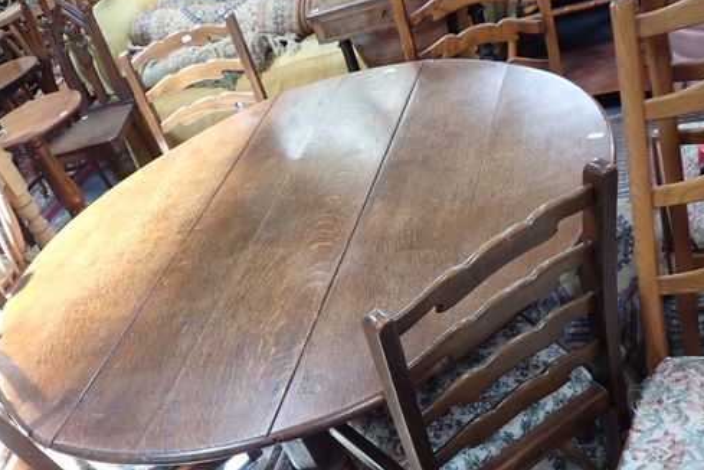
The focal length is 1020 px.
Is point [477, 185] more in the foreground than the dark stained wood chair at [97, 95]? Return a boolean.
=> True
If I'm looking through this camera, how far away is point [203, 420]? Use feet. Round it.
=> Approximately 6 feet
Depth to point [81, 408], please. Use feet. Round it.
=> Approximately 7 feet
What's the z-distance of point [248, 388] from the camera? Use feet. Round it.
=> Approximately 7 feet
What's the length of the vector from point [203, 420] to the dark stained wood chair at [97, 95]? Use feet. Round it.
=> Approximately 12 feet
